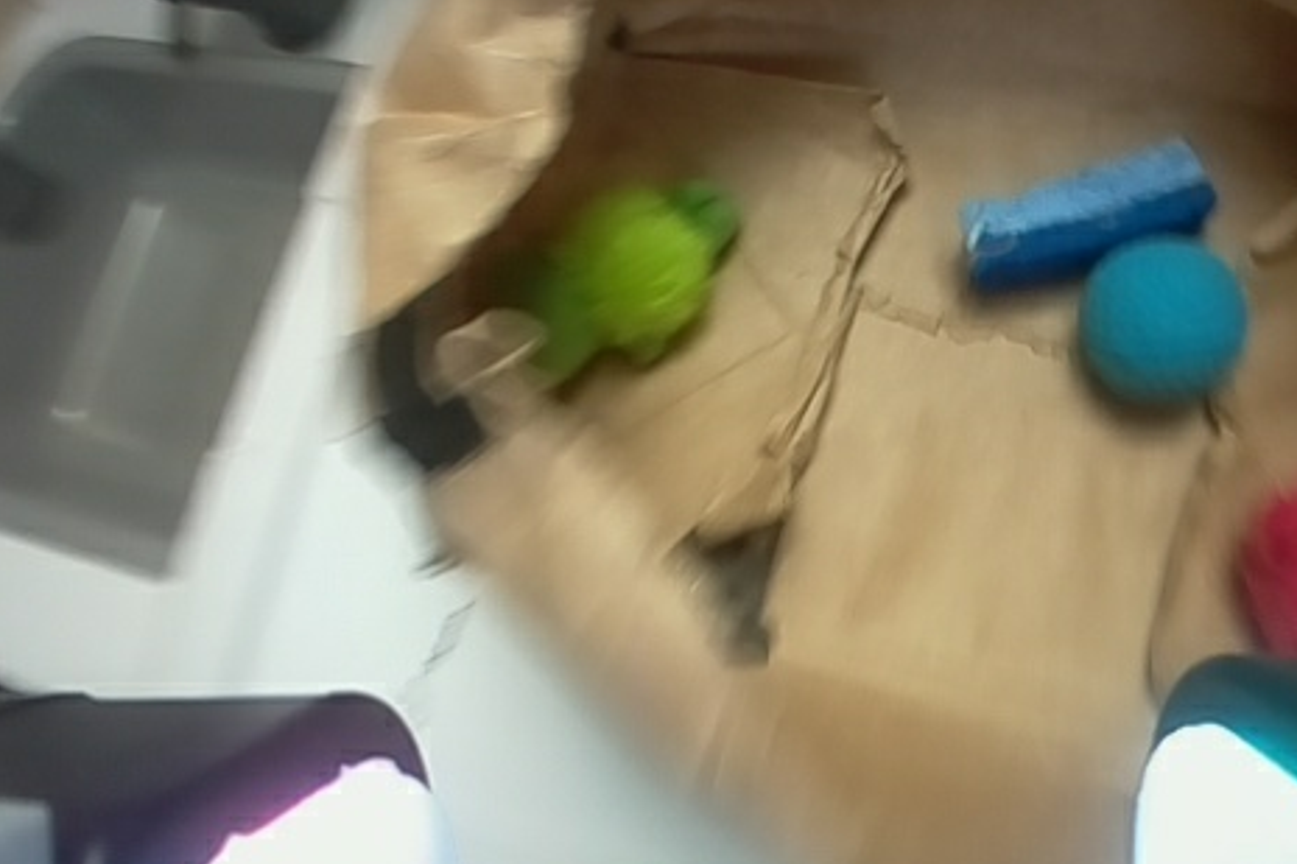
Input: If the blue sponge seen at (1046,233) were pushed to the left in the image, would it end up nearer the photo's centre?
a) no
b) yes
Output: b
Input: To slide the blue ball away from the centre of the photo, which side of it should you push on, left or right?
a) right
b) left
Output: b
